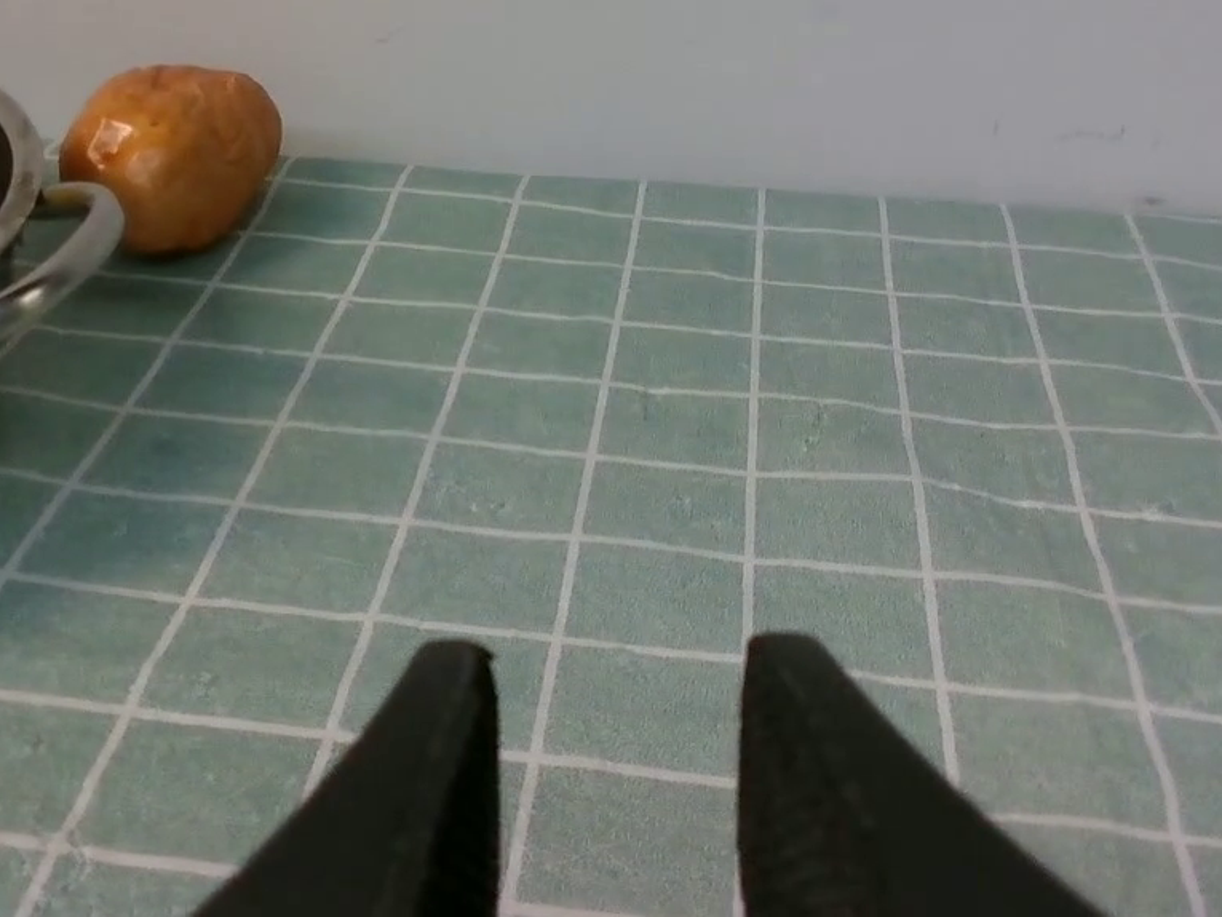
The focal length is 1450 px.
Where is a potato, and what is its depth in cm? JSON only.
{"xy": [170, 139], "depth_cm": 45.7}
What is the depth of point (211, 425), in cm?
40.9
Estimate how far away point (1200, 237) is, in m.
0.52
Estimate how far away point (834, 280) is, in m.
0.49
